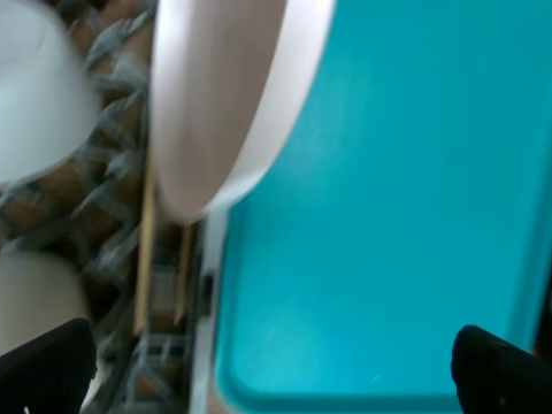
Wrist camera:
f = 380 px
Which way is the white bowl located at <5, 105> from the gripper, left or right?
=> left
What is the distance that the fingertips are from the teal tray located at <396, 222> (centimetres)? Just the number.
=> 26.2
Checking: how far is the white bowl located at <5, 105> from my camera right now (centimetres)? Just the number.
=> 16.8
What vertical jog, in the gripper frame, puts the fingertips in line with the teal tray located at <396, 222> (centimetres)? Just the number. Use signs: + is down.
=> 8.6
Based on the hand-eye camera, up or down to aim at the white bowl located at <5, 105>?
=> up
